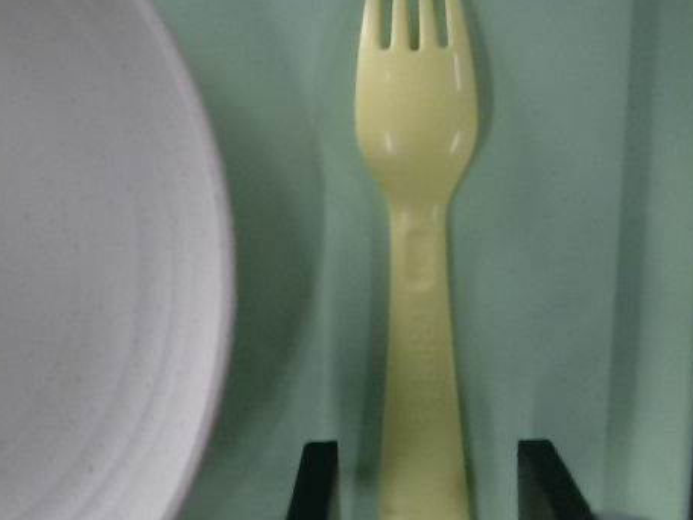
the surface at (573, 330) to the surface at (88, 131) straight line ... 12 centimetres.
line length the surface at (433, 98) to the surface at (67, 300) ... 10 centimetres.
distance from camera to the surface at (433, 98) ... 16 centimetres.
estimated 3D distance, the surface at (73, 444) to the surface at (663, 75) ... 16 centimetres.
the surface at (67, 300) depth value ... 16 centimetres.
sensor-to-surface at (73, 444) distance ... 17 centimetres.
